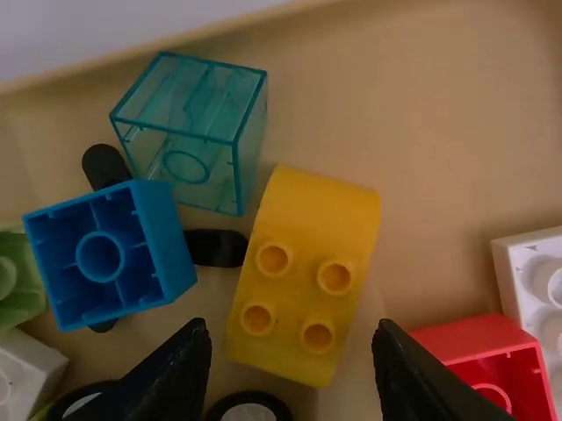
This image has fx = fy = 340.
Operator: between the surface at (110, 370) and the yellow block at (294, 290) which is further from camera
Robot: the surface at (110, 370)
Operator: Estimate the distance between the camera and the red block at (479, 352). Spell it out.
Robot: three inches
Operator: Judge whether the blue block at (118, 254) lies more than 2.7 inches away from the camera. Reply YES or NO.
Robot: YES
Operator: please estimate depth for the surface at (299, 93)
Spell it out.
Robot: four inches
